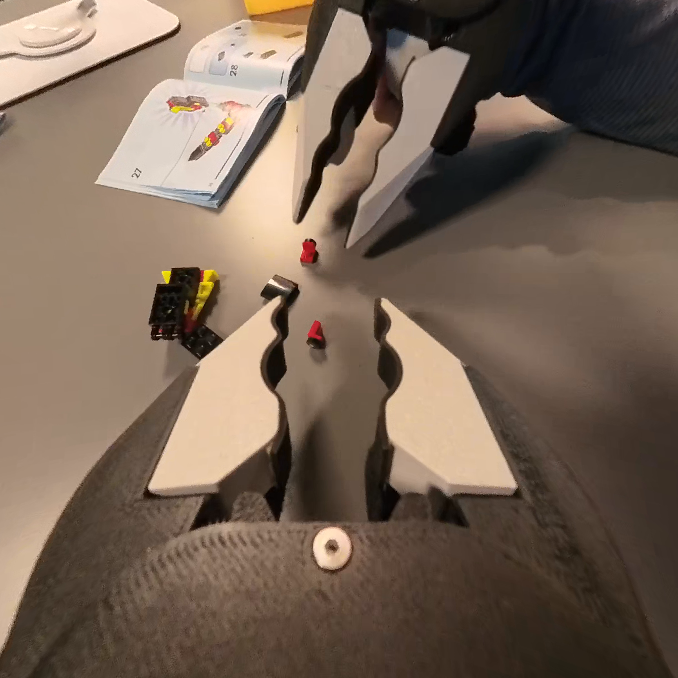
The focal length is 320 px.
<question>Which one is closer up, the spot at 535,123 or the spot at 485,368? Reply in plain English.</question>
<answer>The spot at 485,368 is in front.</answer>
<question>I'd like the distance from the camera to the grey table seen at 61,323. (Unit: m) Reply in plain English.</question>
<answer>It's roughly 0.183 m from the lens.</answer>
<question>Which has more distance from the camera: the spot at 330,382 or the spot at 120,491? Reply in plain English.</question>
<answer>My answer is the spot at 330,382.</answer>
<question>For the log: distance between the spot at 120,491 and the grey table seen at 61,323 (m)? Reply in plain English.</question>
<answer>Approximately 0.175 m.</answer>
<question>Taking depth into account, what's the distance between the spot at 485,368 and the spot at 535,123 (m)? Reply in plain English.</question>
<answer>About 0.219 m apart.</answer>
